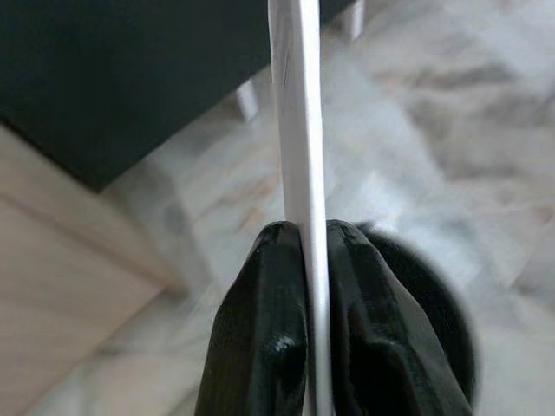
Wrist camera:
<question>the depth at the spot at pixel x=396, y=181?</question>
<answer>82 centimetres</answer>
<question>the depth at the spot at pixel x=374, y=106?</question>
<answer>90 centimetres</answer>
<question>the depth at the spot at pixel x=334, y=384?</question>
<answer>7 centimetres</answer>
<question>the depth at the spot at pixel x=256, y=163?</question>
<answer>87 centimetres</answer>
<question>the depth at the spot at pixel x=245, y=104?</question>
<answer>87 centimetres</answer>
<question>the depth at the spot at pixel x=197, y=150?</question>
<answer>90 centimetres</answer>
